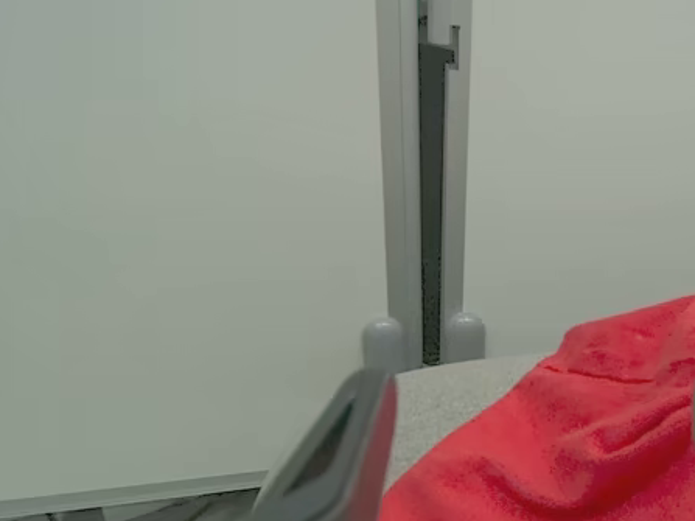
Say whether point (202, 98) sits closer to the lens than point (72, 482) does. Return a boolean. true
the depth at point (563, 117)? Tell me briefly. Around 0.667 meters.
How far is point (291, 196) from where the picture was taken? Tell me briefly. About 0.692 meters.
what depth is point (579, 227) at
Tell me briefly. Approximately 0.710 meters.
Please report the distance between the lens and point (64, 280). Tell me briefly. 0.713 meters or so.
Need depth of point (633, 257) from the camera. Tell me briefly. Somewhere near 0.723 meters.
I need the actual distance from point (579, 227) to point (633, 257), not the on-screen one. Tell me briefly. Roughly 0.068 meters.
